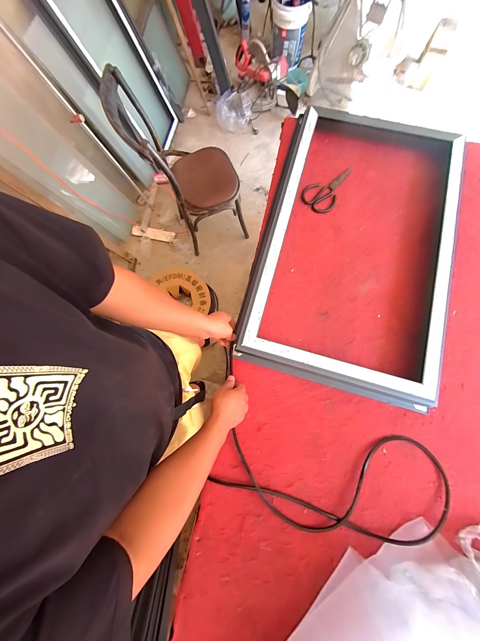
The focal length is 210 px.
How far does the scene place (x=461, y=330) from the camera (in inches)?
25.27

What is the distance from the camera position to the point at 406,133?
29.12 inches

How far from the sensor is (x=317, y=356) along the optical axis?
576 millimetres

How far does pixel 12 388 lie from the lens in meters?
0.18

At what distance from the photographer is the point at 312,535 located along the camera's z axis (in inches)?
21.60

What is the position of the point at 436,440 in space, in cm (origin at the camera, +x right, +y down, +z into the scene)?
(54.1, 32.9, 58.6)

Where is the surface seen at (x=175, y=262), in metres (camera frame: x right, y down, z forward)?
(-0.478, -0.434, 1.585)

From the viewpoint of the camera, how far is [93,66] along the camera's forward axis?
114.1cm

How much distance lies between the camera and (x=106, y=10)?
1256 millimetres

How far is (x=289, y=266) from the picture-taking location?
696 mm

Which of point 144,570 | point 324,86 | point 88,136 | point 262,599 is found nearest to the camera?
point 144,570

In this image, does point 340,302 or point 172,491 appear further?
point 340,302

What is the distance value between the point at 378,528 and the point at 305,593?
23.6cm

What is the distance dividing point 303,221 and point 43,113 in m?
1.50

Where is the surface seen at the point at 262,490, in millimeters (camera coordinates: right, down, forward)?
(58, 449, 562)

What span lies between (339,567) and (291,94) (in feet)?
8.52

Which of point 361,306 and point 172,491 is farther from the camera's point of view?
point 361,306

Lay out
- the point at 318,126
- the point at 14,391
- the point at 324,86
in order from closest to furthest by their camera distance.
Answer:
the point at 14,391 < the point at 318,126 < the point at 324,86

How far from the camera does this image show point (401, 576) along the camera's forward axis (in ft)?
1.71

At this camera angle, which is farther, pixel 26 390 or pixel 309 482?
pixel 309 482

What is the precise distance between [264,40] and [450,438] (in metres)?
2.72

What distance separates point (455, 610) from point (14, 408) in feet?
3.15

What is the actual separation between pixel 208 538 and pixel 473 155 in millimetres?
1453
